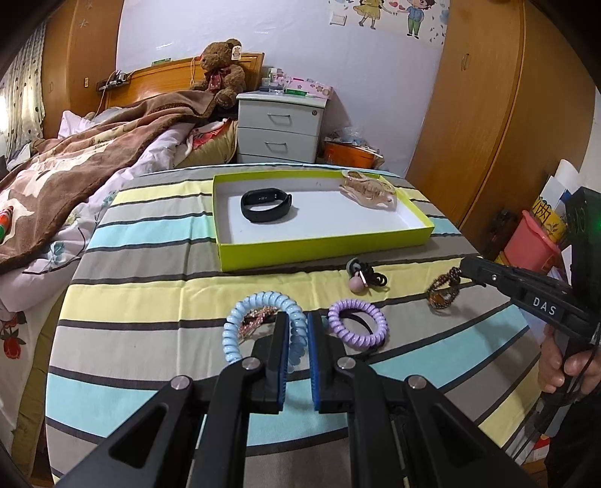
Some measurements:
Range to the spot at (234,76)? 85.5 cm
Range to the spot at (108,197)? 38.6 cm
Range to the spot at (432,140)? 98.1 cm
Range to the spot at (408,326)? 19.8 cm
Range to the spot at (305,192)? 34.2 cm
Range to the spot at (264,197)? 29.5 cm
